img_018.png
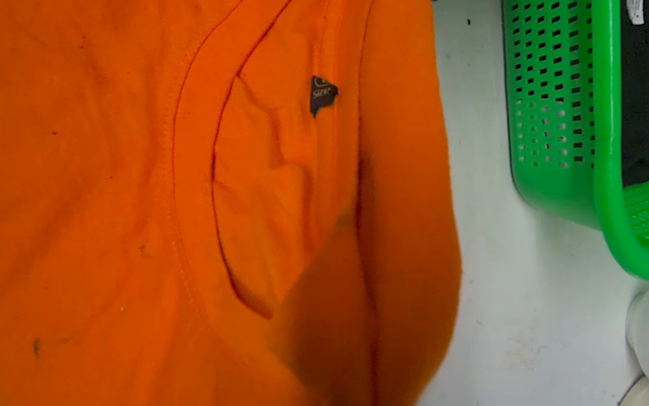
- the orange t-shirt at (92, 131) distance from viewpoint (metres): 0.178
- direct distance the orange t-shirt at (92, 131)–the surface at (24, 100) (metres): 0.024
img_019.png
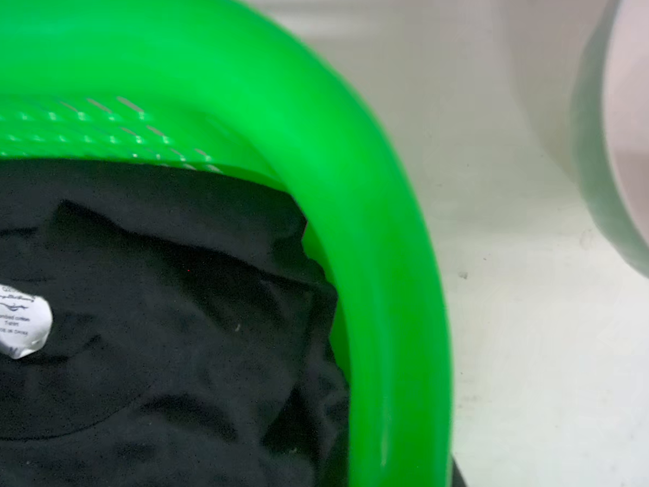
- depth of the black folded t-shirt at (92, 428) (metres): 0.154
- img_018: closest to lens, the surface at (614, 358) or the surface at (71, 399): surface at (71, 399)
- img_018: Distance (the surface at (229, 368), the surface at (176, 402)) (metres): 0.025
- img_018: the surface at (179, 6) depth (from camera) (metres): 0.189
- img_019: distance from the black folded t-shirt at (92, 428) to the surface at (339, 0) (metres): 0.188
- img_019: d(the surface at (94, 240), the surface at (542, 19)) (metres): 0.192
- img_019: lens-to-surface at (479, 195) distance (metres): 0.149
